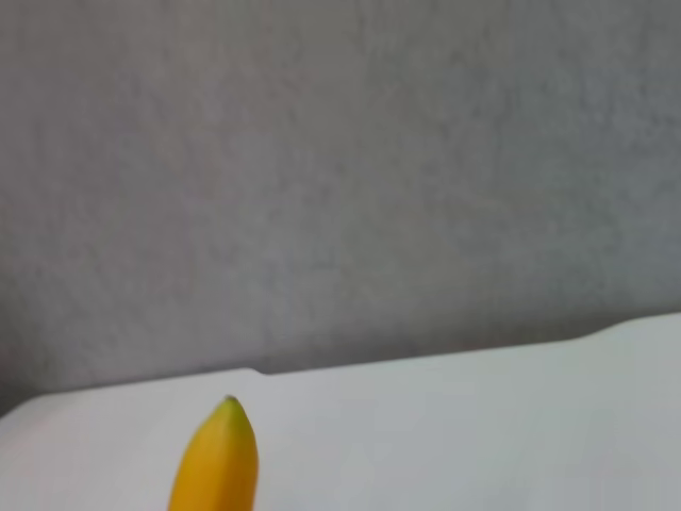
Where along the depth axis is the surface at <665, 470>, counting from the camera (cm)? A rough figure will do. Answer in a sentence.
Answer:
The depth is 36 cm.
Of the surface at <215, 32> and the surface at <623, 484>, which is a longer way from the camera? Answer in a sentence.
Answer:
The surface at <215, 32> is deeper.
Tell me the distance from the viewpoint to the surface at <271, 177>. I need it in cm. A rough figure will do. Tell me briefly.
Answer:
Estimated at 62 cm.
Between the surface at <459, 25> and the surface at <206, 233>, which is nearer the lens? Tell me briefly.
Answer:
the surface at <459, 25>
